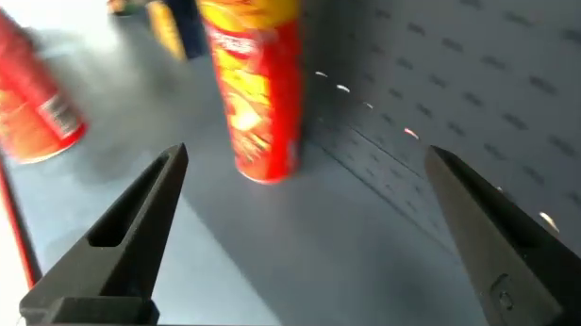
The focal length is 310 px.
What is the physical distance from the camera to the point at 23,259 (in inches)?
10.94

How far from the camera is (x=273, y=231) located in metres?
0.313

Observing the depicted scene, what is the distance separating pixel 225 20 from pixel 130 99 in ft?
1.020

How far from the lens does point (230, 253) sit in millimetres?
298

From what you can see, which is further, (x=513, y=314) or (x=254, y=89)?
(x=254, y=89)

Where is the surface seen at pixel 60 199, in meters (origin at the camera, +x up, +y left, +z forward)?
(-0.041, 0.256, 0.337)

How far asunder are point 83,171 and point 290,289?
0.283 metres

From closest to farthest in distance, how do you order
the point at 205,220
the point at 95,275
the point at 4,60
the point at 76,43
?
the point at 95,275
the point at 4,60
the point at 205,220
the point at 76,43

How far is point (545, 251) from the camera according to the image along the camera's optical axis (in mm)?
73

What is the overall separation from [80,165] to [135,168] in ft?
0.232

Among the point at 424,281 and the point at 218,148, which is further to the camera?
the point at 218,148

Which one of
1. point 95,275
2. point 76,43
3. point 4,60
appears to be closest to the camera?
point 95,275

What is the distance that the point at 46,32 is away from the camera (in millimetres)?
570

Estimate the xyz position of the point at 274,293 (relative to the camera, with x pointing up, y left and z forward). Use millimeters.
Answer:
(-117, 14, 273)

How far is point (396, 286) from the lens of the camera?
27.7 cm

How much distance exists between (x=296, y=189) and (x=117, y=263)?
28.2 cm

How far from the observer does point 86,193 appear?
345mm

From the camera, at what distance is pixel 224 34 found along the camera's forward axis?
0.198 meters

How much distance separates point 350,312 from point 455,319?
8.8cm

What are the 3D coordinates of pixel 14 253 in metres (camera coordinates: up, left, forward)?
(-0.085, 0.257, 0.280)

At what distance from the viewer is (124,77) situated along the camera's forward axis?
46.5 cm

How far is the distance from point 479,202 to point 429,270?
230 millimetres

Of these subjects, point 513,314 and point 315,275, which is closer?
point 513,314
